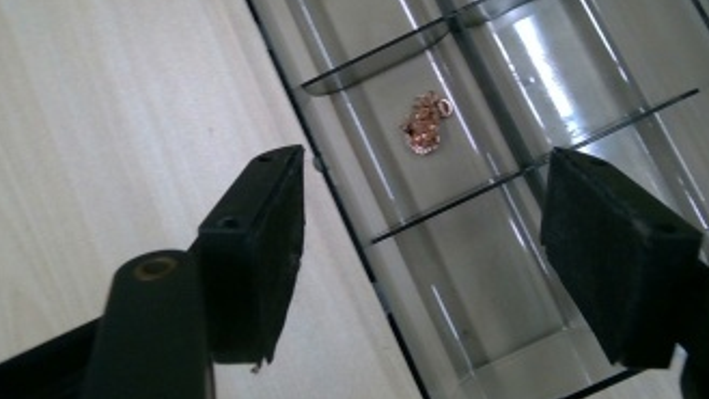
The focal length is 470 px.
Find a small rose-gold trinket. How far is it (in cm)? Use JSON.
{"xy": [425, 121], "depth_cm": 18.5}
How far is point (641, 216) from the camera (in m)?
0.07
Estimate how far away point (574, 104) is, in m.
0.18
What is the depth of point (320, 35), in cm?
19.2
